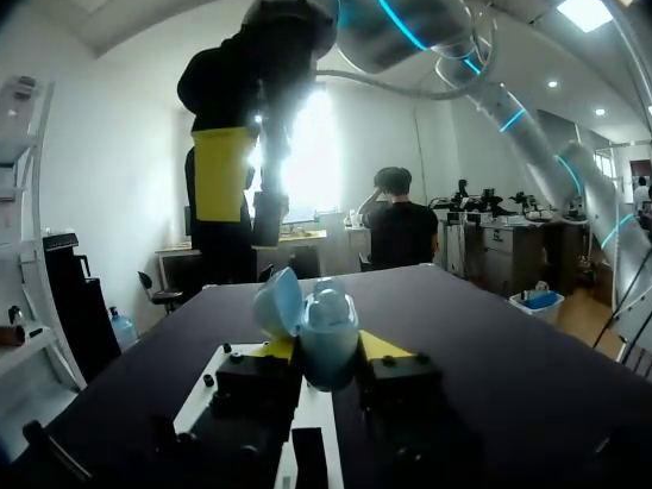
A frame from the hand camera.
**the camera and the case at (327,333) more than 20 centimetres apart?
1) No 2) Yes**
1

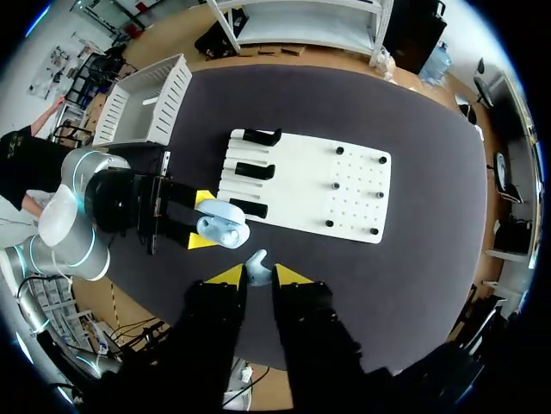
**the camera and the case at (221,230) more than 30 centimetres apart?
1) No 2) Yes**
1

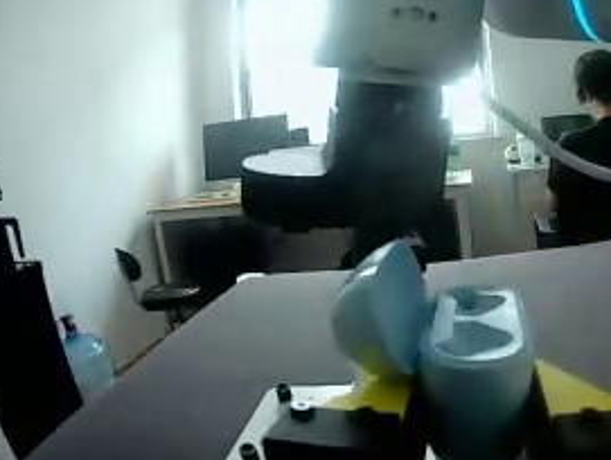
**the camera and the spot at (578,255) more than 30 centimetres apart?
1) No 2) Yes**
2

